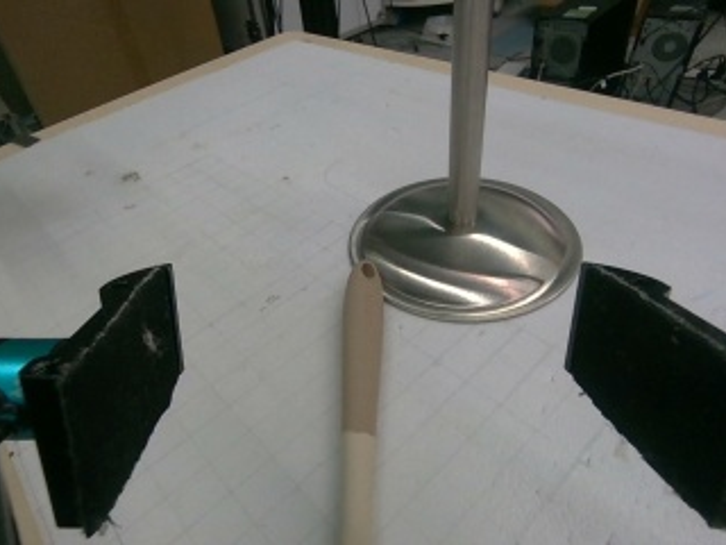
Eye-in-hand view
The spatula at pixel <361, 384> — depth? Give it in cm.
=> About 24.1 cm
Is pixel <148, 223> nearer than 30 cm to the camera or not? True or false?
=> False
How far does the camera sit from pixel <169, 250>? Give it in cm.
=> About 35.7 cm
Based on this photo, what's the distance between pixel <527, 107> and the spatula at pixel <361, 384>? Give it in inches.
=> About 13.7 in
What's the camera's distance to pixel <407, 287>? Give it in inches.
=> About 11.9 in
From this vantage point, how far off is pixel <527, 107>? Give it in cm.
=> About 47.3 cm
